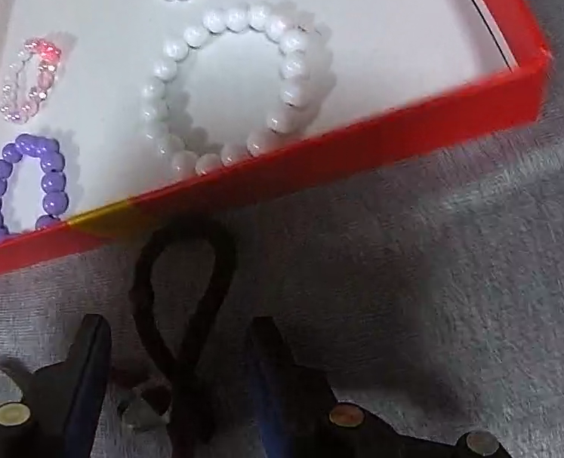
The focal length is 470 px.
How far is point (301,355) from where the picture was taken? [inches] Digits only.
=> 4.9
How far is point (526,245) from where the picture was taken? [inches] Digits only.
=> 4.4
How far is point (275,276) from where the picture was taken? [inches] Digits only.
=> 5.3
How far is point (191,130) from where the picture was taken? [inches] Digits only.
=> 6.0
How far is point (41,358) from where the picture was taken? [inches] Digits only.
=> 6.1
How far is point (426,437) from where the picture was taken? [inches] Digits only.
=> 4.2
Let me know the depth of point (267,336). [inches] Digits only.
=> 4.2
What is the distance between point (41,358) and point (526,245), measured point to point? [inches] Digits only.
=> 6.6
